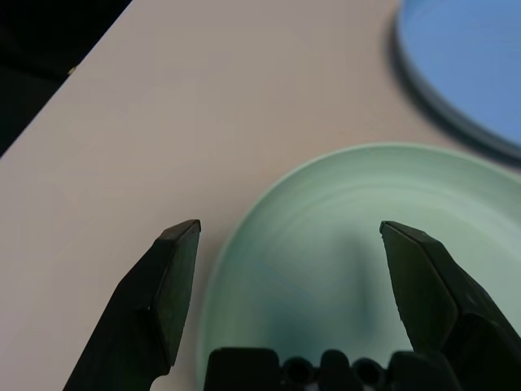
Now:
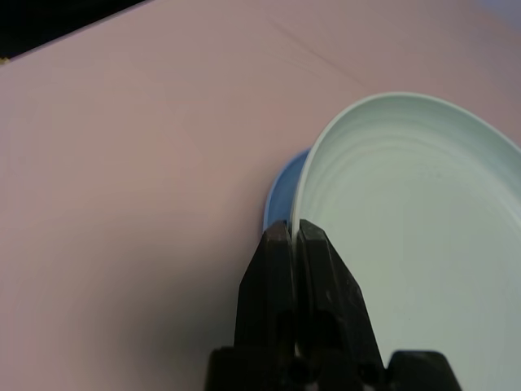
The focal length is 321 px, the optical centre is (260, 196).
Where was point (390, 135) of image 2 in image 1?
out of view
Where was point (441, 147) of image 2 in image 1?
out of view
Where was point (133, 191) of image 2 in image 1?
[276, 69]
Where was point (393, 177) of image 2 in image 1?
out of view
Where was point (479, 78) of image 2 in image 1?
out of view
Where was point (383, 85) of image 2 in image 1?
out of view
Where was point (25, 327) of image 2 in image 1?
[247, 179]
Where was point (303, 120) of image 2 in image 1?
out of view
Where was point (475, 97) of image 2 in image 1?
out of view
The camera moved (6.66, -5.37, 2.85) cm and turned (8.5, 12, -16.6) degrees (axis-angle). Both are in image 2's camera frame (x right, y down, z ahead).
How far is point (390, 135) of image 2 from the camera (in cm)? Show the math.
Match in image 1: out of view, so can't triangulate
Estimated depth: about 18.1 cm
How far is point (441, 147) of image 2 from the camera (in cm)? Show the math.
Match in image 1: out of view, so can't triangulate
Estimated depth: about 18.9 cm
